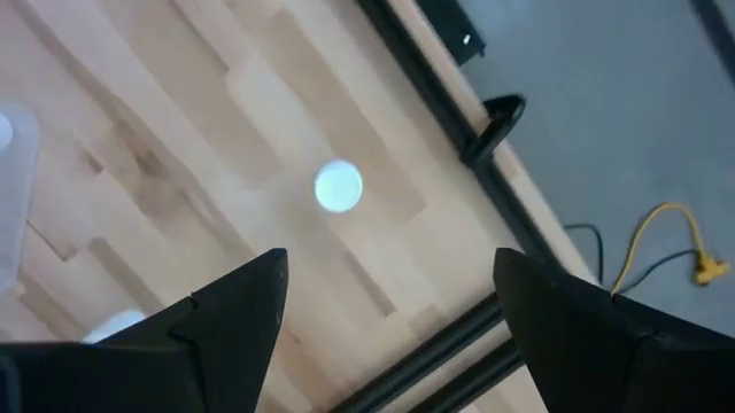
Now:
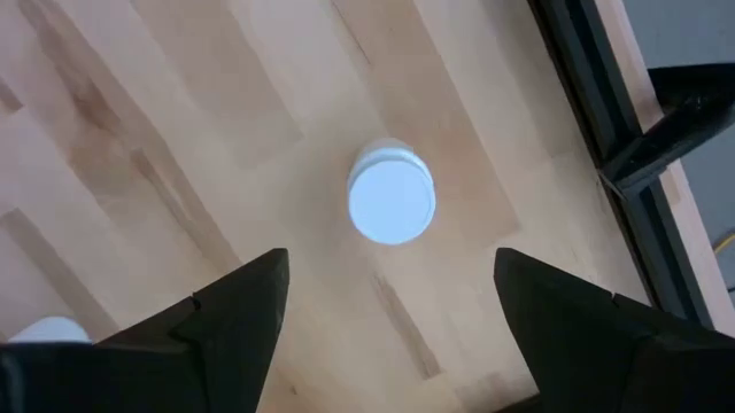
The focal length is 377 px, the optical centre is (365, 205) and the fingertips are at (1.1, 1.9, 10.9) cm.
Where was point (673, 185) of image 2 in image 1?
[509, 164]
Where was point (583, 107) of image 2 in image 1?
[443, 125]
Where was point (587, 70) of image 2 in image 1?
[439, 104]
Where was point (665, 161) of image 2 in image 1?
[493, 146]
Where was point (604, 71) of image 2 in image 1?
[447, 100]
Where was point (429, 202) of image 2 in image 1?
[358, 187]
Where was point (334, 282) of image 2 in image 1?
[316, 257]
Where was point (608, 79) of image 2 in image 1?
[450, 105]
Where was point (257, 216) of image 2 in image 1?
[261, 219]
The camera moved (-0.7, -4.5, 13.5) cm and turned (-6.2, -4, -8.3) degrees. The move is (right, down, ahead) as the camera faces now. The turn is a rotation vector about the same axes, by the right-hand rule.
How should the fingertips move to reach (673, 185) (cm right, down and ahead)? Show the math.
Match in image 1: (509, 164)
Lens distortion: small
Corrected for the turn = (509, 164) rotated by (6.2, 4, 8.3) degrees = (550, 145)
Shift in x = 550 - 673 = -123 px
Pixels from centre = 550 - 365 = 185 px
Depth = (focal length × move right - pixels from centre × move ahead) / shift = (377 × (-0.7) - 185 × 13.5) / (-123) = (-263.9 - 2497.5) / (-123) = -2761.4 / (-123) = 22.5 cm
Right of the camera ≈ 18.7 cm
Down from the camera ≈ -1.2 cm
Offset = (right, down, depth) - fingertips = (18.7, -1.2, 22.5) - (1.1, 1.9, 10.9) = (17.6, -3.1, 11.6) cm
Between the fingers? no
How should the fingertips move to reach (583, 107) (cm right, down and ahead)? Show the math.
Match in image 1: (443, 125)
Lens distortion: small
Corrected for the turn = (443, 125) rotated by (6.2, 4, 8.3) degrees = (488, 94)
Shift in x = 488 - 583 = -95 px
Pixels from centre = 488 - 365 = 123 px
Depth = (focal length × move right - pixels from centre × move ahead) / shift = (377 × (-0.7) - 123 × 13.5) / (-95) = (-263.9 - 1660.5) / (-95) = -1924.4 / (-95) = 20.3 cm
Right of the camera = (x - centre x) × depth / focal length = (583 - 365) × 20.3 / 377 = 11.7 cm
Down from the camera = (y - centre y) × depth / focal length = (107 - 205) × 20.3 / 377 = -5.3 cm
Offset = (right, down, depth) - fingertips = (11.7, -5.3, 20.3) - (1.1, 1.9, 10.9) = (10.6, -7.2, 9.4) cm
Between the fingers? no
